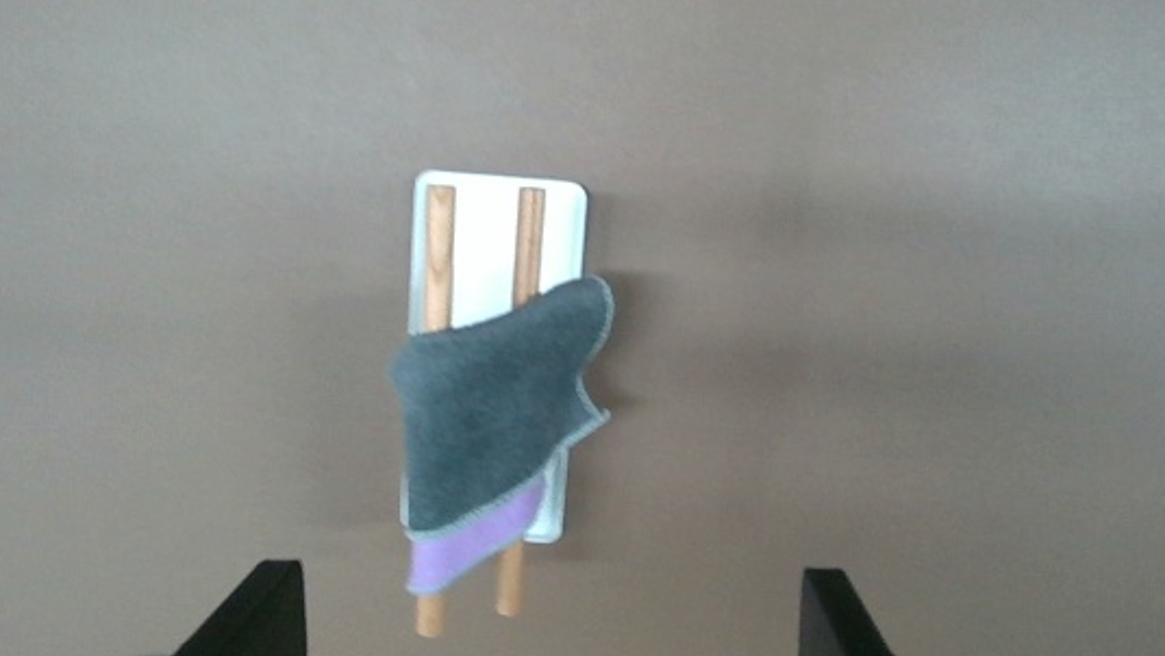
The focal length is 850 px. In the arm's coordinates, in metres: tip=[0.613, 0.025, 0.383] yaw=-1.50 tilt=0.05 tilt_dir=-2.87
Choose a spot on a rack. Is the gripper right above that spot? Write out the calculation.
Rack: at (483, 209)
Spot straight below the gripper: (585, 338)
Offset right in the picture ≈ -0.063 m
Offset up in the picture ≈ 0.069 m
Picture right, in the arm's axes = (cos(yaw), sin(yaw)) = (cos(-1.50), sin(-1.50)) = (0.071, -0.997)
Picture up, in the arm's axes = (-sin(yaw), cos(yaw)) = (0.997, 0.071)
Move = offset right × picture right + offset up × picture up = -0.063 × (0.071, -0.997) + 0.069 × (0.997, 0.071) = (0.064, 0.068) m
New position = tip + move = (0.613, 0.025) + (0.064, 0.068) = (0.677, 0.093) m
Length of the move = √(0.064² + 0.068²) = 0.093 m
Lined up (within 0.02 m)? 0.093 ≥ 0.02, so no
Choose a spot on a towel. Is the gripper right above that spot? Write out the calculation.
Towel: at (494, 407)
Spot straight below the gripper: (585, 338)
Offset right in the picture ≈ -0.047 m
Offset up in the picture ≈ -0.030 m
Picture right, in the arm's axes = (cos(yaw), sin(yaw)) = (cos(-1.50), sin(-1.50)) = (0.071, -0.997)
Picture up, in the arm's axes = (-sin(yaw), cos(yaw)) = (0.997, 0.071)
Move = offset right × picture right + offset up × picture up = -0.047 × (0.071, -0.997) + (-0.030) × (0.997, 0.071) = (-0.033, 0.045) m
New position = tip + move = (0.613, 0.025) + (-0.033, 0.045) = (0.580, 0.070) m
Length of the move = √((-0.033)² + 0.045²) = 0.056 m
Lined up (within 0.02 m)? 0.056 ≥ 0.02, so no
